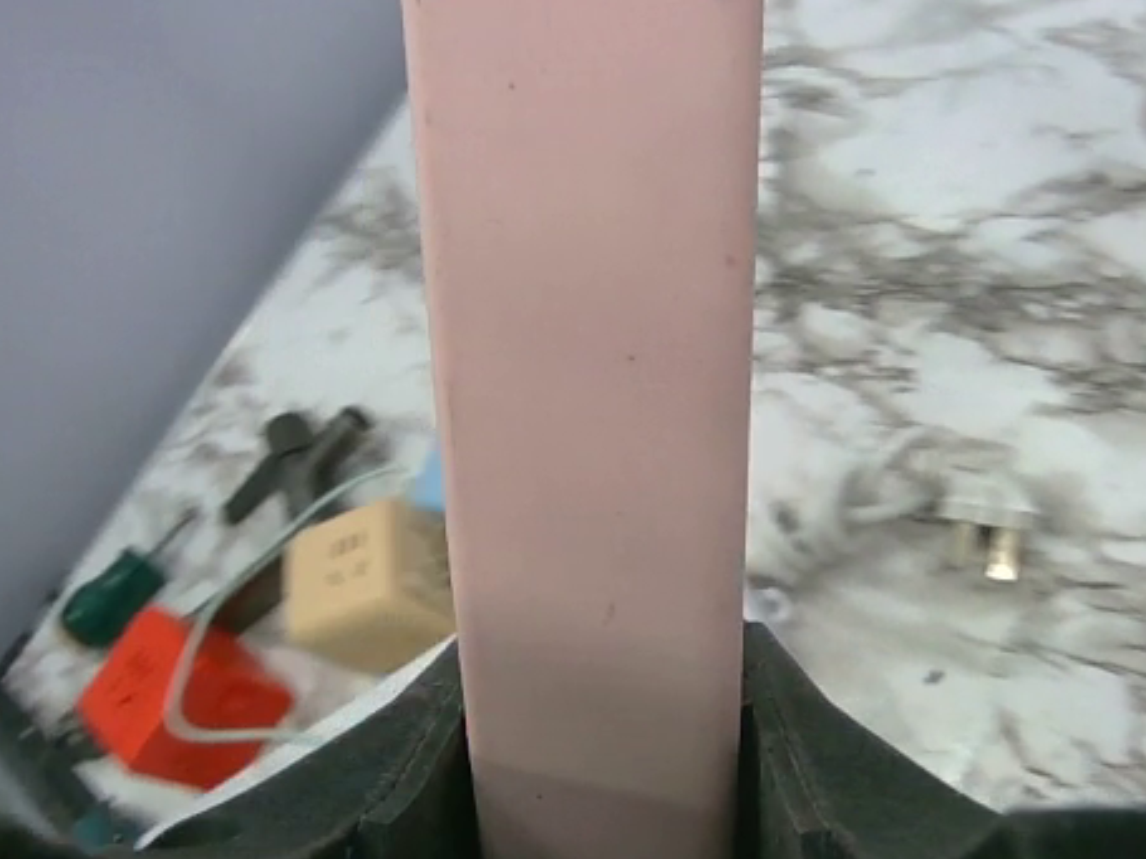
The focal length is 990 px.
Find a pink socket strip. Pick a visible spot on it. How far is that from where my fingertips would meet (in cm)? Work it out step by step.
Where the fingertips would meet: pixel (623, 647), depth ≈ 14.9 cm
Pink socket strip: pixel (588, 39), depth ≈ 7.2 cm
Ahead = object depth − fingertip depth = 7.2 − 14.9 = -7.7 cm
Right of the fingertips ≈ 0.1 cm
Down from the fingertips ≈ -5.5 cm
Straight-line distance = √(ahead² + right² + down²) = √((-7.7)² + 0.1² + (-5.5)²) = 9.5 cm
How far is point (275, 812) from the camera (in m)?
0.079
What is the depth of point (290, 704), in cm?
47.8
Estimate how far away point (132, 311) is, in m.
0.632
